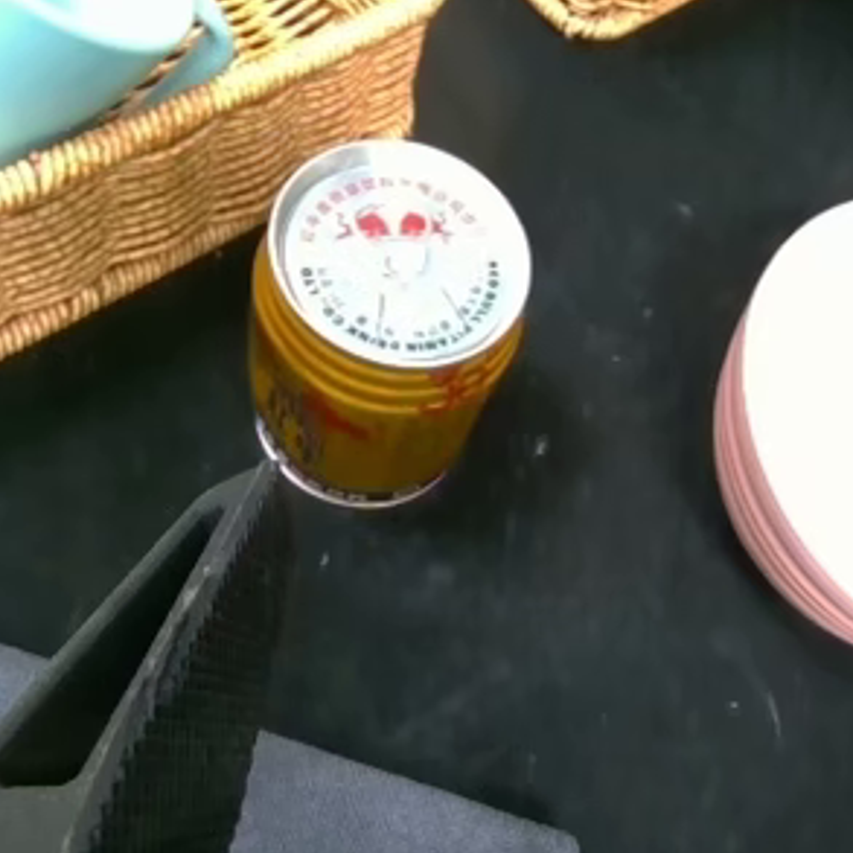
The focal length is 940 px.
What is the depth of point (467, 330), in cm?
21.3
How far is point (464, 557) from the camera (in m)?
0.29
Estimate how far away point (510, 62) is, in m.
0.35
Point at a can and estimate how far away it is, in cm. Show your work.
Position in the image: (391, 266)
Opposite edges: (254, 305), (519, 344)
Span in pixels = √((519 - 254)² + (344 - 305)²) = 268 px
Physical span ≈ 6.1 cm
Depth = focal length · physical span / span in pixels = 940 · 6.1 / 268 = 21.4 cm
